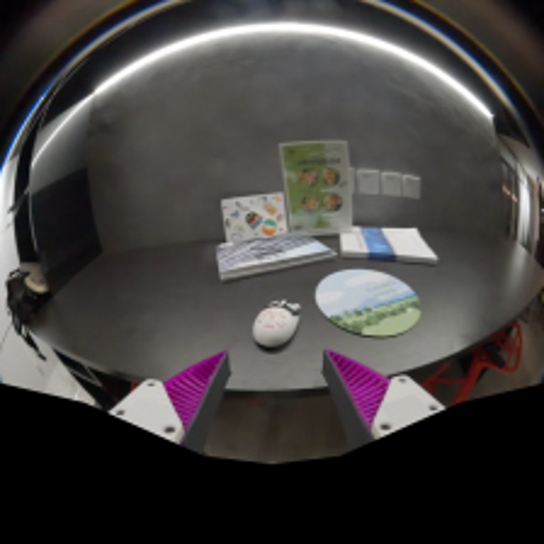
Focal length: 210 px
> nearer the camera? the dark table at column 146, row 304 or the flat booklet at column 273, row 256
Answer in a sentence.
Checking the dark table at column 146, row 304 against the flat booklet at column 273, row 256, the one with less depth is the dark table.
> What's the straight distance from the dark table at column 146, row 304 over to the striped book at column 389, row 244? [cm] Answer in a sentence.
The dark table at column 146, row 304 and the striped book at column 389, row 244 sit about 68.0 cm from each other.
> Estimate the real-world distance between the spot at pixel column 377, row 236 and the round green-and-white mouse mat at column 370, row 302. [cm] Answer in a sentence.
Going straight from the spot at pixel column 377, row 236 to the round green-and-white mouse mat at column 370, row 302 covers 34.5 cm.
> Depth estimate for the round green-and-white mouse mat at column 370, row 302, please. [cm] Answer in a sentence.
The image puts the round green-and-white mouse mat at column 370, row 302 at a depth of 37.2 cm.
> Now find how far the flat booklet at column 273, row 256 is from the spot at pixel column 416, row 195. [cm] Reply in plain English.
Straight-line distance, the spot at pixel column 416, row 195 to the flat booklet at column 273, row 256: 65.5 cm.
